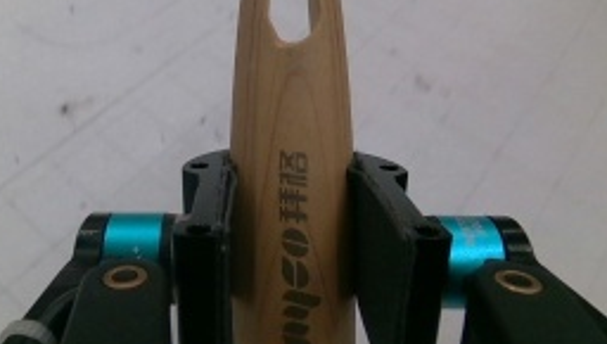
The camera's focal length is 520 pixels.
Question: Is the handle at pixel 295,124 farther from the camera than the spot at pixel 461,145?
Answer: No.

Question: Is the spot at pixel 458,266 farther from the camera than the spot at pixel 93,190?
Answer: No.

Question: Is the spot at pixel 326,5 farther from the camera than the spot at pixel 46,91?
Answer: No.

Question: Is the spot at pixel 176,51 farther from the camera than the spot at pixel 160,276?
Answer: Yes.

